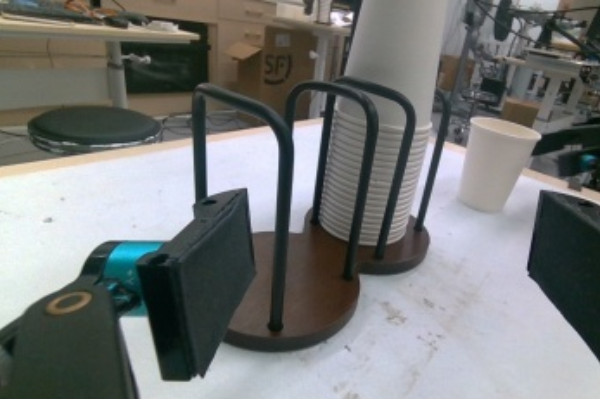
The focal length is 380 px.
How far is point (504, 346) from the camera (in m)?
0.233
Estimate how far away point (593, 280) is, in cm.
7.8
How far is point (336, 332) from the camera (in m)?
0.218
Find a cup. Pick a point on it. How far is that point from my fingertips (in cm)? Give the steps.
Where the fingertips would meet: pixel (392, 227), depth ≈ 11.2 cm
Cup: pixel (502, 142), depth ≈ 38.0 cm
Forward = object depth - fingertip depth = 38.0 - 11.2 = 26.8 cm
Right of the fingertips ≈ 13.8 cm
Down from the fingertips ≈ -7.1 cm
Distance = √(forward² + right² + down²) = √(26.8² + 13.8² + (-7.1)²) = 31.0 cm
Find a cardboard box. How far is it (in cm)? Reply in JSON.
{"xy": [275, 64], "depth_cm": 239.5}
